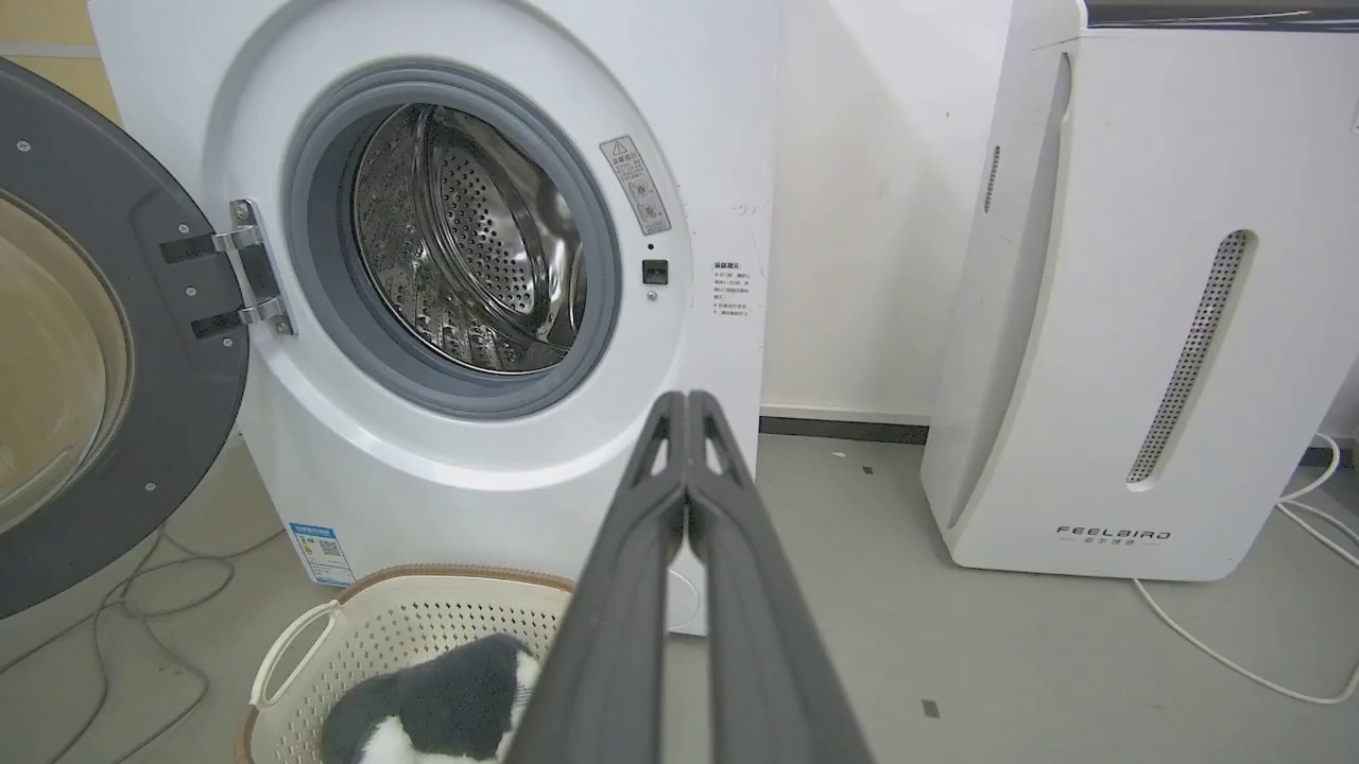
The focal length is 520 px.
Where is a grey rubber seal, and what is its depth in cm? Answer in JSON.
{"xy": [469, 394], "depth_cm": 57.1}
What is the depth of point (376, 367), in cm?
55.8
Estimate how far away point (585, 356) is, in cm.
51.0
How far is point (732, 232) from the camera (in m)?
0.42
